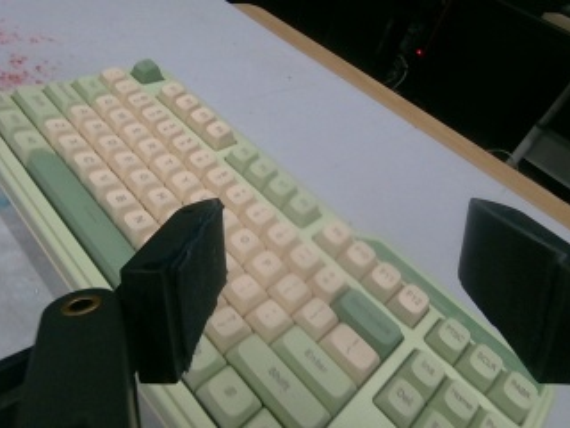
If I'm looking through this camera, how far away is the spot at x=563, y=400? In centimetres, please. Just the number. 22.5
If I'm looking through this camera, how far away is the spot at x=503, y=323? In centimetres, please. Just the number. 8.2
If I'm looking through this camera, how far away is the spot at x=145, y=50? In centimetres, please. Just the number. 41.1
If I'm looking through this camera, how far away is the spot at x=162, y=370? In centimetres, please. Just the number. 7.3
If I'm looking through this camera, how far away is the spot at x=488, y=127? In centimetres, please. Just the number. 155.4
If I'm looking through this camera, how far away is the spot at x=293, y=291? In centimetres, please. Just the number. 19.9
